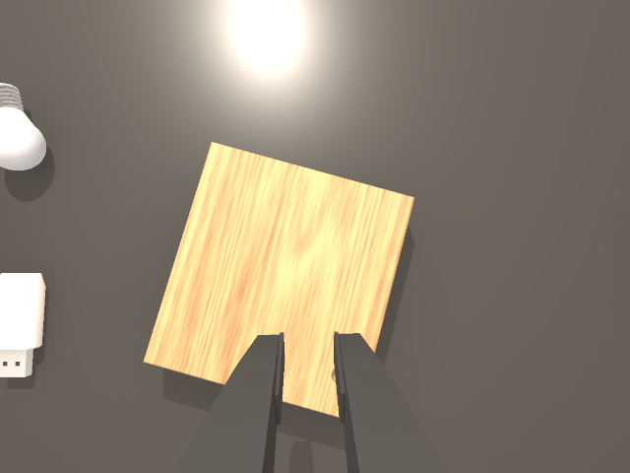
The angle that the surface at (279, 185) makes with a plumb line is 90 deg.
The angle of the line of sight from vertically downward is 5 deg.
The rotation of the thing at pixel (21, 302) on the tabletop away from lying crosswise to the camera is 90 deg.
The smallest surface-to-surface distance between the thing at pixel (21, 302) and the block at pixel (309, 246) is 5.3cm.
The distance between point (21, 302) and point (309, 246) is 12.6cm.
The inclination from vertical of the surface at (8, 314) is 90 deg.
